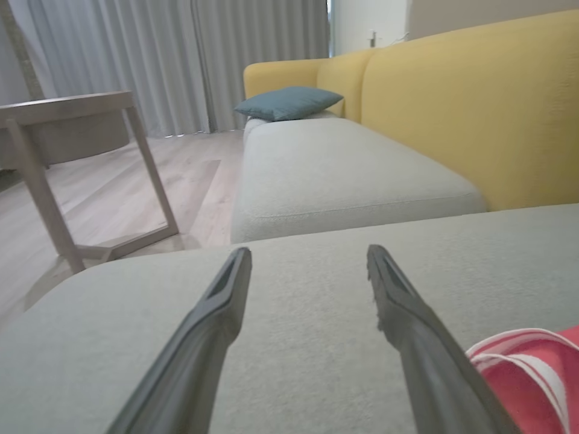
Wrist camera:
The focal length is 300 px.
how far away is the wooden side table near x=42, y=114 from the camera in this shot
0.737 metres
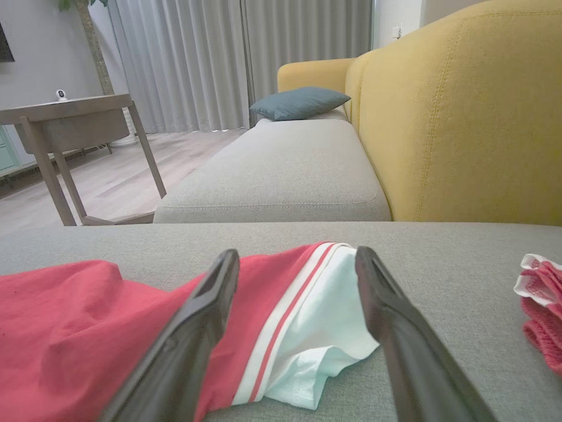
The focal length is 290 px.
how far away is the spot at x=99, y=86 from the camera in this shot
3.297 metres
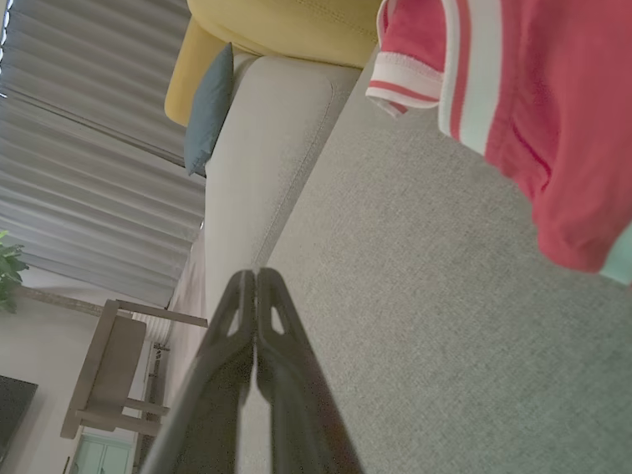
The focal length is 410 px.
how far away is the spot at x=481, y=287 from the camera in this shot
0.191 metres
